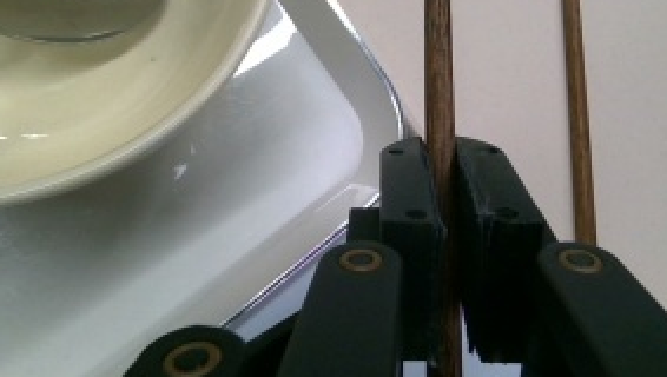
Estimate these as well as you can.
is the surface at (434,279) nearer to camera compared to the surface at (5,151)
yes
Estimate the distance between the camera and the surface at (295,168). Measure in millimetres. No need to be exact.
170
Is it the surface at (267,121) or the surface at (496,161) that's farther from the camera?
surface at (267,121)
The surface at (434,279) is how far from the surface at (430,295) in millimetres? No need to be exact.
3
